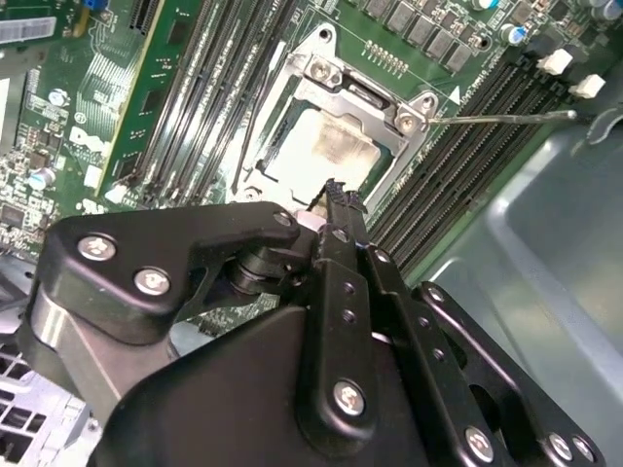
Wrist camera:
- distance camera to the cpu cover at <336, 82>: 17 centimeters
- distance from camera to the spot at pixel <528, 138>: 19 centimeters
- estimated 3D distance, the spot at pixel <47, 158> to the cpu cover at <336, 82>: 15 centimeters
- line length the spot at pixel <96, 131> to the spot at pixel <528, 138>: 21 centimeters
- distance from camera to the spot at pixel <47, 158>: 19 centimeters
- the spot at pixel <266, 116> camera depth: 18 centimeters
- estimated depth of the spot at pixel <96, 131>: 18 centimeters
